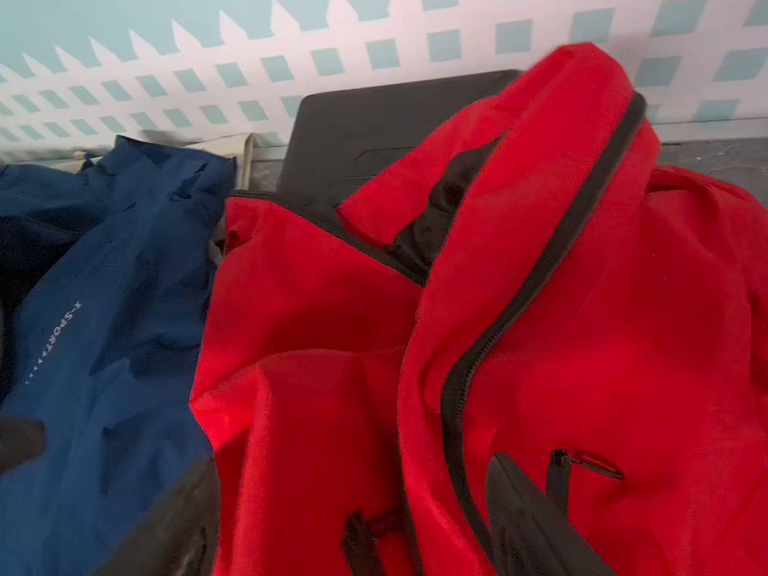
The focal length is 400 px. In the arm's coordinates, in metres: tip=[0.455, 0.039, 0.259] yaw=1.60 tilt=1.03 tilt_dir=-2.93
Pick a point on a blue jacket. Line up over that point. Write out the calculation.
Blue jacket: at (71, 316)
Spot straight below the gripper: (419, 502)
Error right in the image ≈ -0.359 m
Error up in the image ≈ 0.157 m
Image right, in the arm's axes = (cos(yaw), sin(yaw)) = (cos(1.60), sin(1.60)) = (-0.029, 1.000)
Image up, in the arm's axes = (-sin(yaw), cos(yaw)) = (-1.000, -0.029)
Move = error right × image right + error up × image up = -0.359 × (-0.029, 1.000) + 0.157 × (-1.000, -0.029) = (-0.147, -0.364) m
Goal = tip + move = (0.455, 0.039) + (-0.147, -0.364) = (0.308, -0.325) m
Length of the move = √((-0.147)² + (-0.364)²) = 0.393 m
Lined up before the move (within 0.02 m)? 0.393 ≥ 0.02, so no
